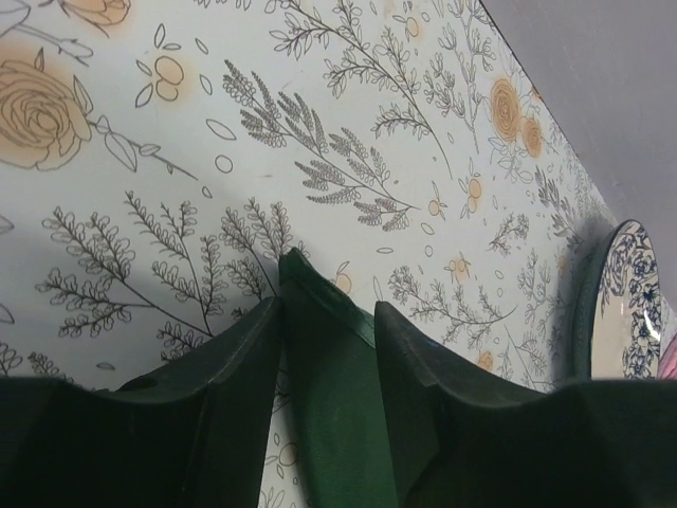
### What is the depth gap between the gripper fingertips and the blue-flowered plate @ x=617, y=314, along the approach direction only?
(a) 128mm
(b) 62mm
(a) 128mm

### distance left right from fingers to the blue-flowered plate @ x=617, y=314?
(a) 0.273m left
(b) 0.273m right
(b) 0.273m right

